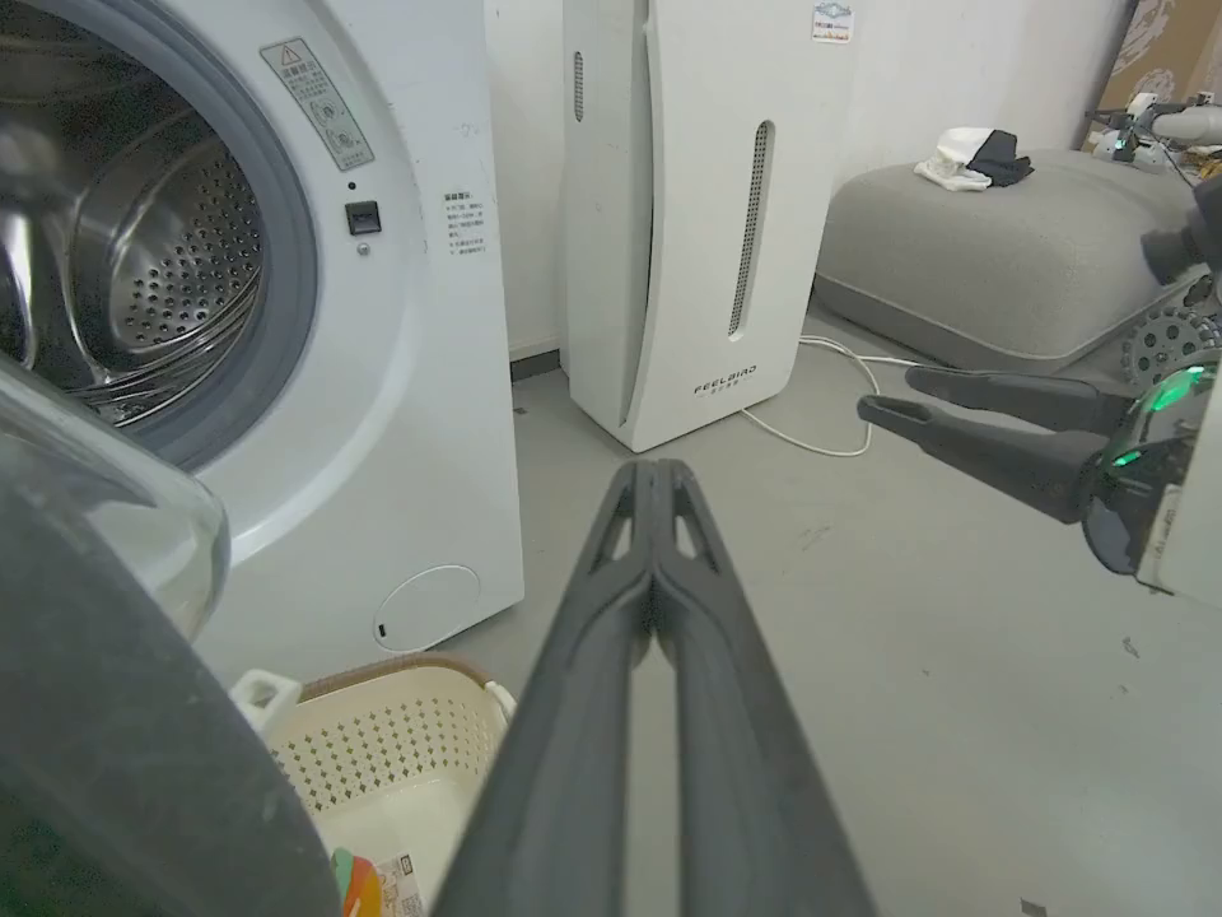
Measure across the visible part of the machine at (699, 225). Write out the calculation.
True size: about 40.5 cm
Edges: (562, 223), (821, 227)
Size in pixels = sqrt((821 - 562)^2 + (227 - 223)^2) = 259 px
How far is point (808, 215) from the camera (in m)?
0.97
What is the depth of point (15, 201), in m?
0.57
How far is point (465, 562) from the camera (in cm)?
65.0
